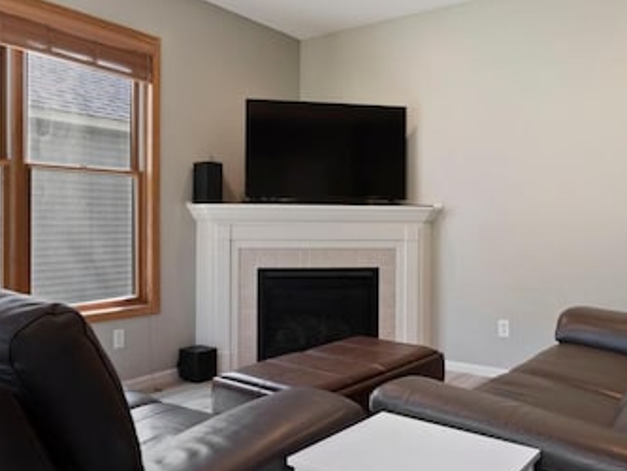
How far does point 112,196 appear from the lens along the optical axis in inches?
143

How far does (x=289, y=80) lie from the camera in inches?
191

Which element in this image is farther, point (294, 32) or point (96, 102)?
point (294, 32)

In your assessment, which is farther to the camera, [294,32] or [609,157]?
[294,32]

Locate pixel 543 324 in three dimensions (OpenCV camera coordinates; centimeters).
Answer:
(152, 59, 390)

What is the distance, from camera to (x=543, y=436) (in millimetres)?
1393

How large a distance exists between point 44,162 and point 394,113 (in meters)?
2.48

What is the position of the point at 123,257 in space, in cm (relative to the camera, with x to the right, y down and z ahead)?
(-126, 14, 369)

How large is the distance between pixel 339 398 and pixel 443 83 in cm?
326

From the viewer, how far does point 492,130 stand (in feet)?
13.3

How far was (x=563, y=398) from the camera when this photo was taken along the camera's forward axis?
6.69 feet

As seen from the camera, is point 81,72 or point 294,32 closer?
point 81,72

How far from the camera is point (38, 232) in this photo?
3.23m

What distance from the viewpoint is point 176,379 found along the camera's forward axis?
3820 mm

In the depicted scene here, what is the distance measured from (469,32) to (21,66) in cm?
300

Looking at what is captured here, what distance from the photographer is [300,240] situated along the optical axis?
400cm

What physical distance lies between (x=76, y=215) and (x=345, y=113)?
6.71ft

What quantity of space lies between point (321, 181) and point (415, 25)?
1.41 metres

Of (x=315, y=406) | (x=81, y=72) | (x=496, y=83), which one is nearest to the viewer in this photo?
(x=315, y=406)

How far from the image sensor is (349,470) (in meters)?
1.20

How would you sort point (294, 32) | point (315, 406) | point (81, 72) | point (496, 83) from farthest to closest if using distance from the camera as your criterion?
point (294, 32), point (496, 83), point (81, 72), point (315, 406)

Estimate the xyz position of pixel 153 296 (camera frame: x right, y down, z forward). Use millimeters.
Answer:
(-1074, 406, 3745)

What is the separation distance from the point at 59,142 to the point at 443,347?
3.00 meters
